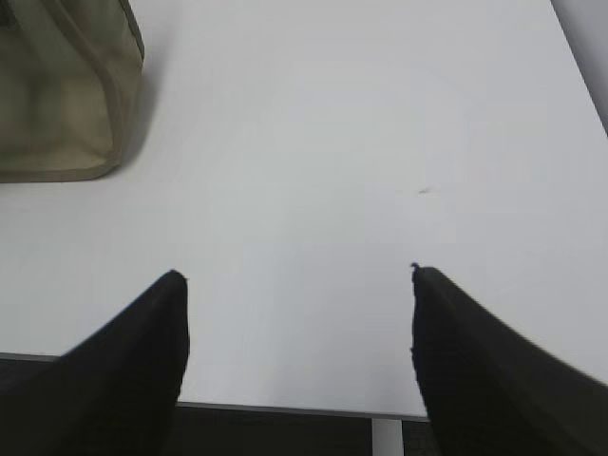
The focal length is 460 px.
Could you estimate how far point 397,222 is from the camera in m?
0.379

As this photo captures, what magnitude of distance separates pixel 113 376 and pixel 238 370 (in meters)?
0.255

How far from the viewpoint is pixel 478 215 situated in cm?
38.3

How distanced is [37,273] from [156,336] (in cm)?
31.5

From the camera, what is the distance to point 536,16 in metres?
0.525

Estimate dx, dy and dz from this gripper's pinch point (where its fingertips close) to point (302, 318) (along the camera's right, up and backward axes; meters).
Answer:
(-0.001, -0.052, -0.215)

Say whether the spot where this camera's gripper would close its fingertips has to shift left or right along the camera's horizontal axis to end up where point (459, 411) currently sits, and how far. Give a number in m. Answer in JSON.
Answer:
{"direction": "right", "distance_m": 0.031}

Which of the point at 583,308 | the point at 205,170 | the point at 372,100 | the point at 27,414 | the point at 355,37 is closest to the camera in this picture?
the point at 27,414

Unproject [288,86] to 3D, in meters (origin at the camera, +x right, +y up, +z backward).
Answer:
(-0.018, 0.124, -0.467)

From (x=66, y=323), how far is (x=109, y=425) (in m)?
0.301

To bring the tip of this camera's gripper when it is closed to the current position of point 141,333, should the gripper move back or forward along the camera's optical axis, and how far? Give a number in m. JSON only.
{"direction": "back", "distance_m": 0.033}

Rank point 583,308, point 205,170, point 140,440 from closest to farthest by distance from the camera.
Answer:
point 140,440, point 583,308, point 205,170

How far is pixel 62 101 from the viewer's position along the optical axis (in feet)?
1.210

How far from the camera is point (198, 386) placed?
0.311 meters

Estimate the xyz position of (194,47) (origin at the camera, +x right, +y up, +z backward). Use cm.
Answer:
(-11.9, 17.3, -49.9)

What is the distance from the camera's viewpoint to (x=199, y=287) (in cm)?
35.0

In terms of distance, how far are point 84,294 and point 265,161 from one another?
0.179 metres

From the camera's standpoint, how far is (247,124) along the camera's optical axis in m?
0.439

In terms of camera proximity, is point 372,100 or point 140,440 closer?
point 140,440

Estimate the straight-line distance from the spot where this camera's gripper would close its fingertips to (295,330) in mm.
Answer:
219

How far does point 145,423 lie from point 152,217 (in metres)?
0.311

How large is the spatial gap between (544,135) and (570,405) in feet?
1.375

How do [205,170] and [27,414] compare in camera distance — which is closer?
[27,414]

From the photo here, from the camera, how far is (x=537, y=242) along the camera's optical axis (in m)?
0.369

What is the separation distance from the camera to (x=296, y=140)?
42.9 cm

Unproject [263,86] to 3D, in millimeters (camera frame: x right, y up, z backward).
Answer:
(-42, 124, -467)
